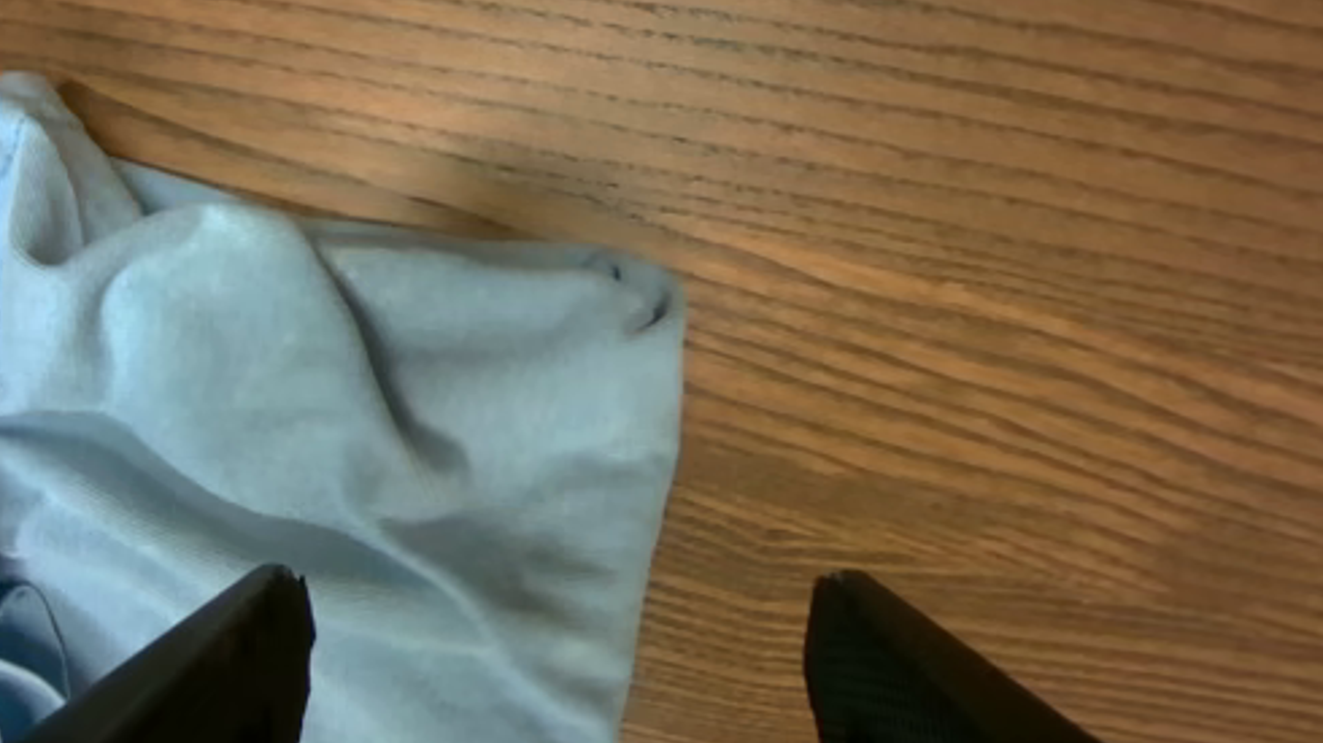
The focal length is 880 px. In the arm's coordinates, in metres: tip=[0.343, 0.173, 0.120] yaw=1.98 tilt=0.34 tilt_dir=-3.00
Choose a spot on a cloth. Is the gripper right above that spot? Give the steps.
Cloth: pixel (87, 387)
Going straight down, the gripper lands at: (512, 385)
Gap right in the image ≈ -0.099 m
Gap up in the image ≈ 0.000 m
Image right, in the arm's axes = (cos(yaw), sin(yaw)) = (cos(1.98), sin(1.98)) = (-0.398, 0.917)
Image up, in the arm's axes = (-sin(yaw), cos(yaw)) = (-0.917, -0.398)
Move = gap right × image right + gap up × image up = -0.099 × (-0.398, 0.917) + 0.000 × (-0.917, -0.398) = (0.039, -0.091) m
Target = tip + move = (0.343, 0.173) + (0.039, -0.091) = (0.382, 0.082) m
Distance to move = √(0.039² + (-0.091)²) = 0.099 m
Lined up (within 0.02 m)? 0.099 ≥ 0.02, so no
